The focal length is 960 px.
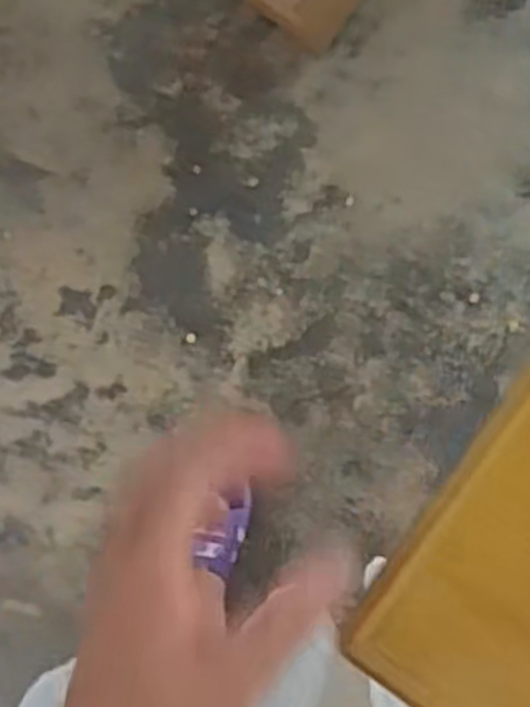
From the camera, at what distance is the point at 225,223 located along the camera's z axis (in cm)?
106.2

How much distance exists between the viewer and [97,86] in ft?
3.572

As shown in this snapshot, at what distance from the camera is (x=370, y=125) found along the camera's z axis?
1030mm

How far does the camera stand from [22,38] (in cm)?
110.4

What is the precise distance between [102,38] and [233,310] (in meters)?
0.328

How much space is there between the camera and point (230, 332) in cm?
106.1

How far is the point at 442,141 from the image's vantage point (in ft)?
3.343

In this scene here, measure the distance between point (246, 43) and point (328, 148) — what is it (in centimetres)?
14.2

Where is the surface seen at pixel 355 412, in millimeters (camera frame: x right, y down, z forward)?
(99, 65, 1039)

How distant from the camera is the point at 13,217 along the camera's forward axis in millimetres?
1105

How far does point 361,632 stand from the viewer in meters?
0.352

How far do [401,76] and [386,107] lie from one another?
35 mm

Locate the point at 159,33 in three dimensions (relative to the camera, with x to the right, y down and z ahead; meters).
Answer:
(-0.111, -0.344, 1.070)

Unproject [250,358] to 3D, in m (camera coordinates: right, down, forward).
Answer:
(-0.015, 0.007, 1.060)

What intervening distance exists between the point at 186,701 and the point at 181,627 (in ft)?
0.079

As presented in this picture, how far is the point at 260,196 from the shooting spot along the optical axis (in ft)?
3.454
